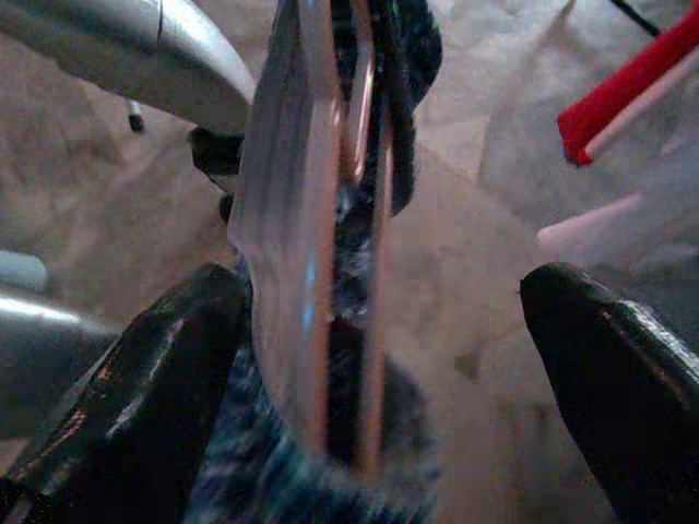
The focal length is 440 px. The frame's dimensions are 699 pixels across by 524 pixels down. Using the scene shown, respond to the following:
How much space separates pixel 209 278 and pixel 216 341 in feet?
0.044

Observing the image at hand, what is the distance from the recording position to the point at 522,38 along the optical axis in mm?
957

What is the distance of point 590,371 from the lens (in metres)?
0.076

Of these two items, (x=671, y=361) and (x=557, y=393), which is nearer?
(x=671, y=361)

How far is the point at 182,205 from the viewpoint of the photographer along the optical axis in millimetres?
853

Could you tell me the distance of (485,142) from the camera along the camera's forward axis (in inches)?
35.45

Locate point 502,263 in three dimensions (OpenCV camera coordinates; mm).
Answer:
(293, 14, 842)

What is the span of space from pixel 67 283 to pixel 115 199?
7.11 inches

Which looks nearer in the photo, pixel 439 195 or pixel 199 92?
pixel 199 92

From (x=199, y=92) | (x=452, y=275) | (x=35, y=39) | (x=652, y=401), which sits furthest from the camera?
(x=452, y=275)

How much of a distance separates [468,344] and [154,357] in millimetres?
796

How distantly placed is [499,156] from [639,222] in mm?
354

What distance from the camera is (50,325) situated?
284mm

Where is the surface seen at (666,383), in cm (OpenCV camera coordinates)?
(4.4, 1.8, 6.1)

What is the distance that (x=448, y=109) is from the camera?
0.917m

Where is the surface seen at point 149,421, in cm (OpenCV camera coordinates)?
(-2.8, 2.3, 6.1)

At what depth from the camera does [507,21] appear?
96.7 centimetres

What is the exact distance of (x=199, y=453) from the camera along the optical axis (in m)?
0.073

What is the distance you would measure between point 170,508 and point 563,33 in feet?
3.763

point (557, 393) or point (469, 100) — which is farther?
point (469, 100)

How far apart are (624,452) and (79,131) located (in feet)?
3.438

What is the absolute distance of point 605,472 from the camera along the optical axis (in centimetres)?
7.3

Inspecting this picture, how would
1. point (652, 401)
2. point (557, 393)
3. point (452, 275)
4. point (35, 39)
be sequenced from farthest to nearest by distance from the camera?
point (452, 275) → point (35, 39) → point (557, 393) → point (652, 401)
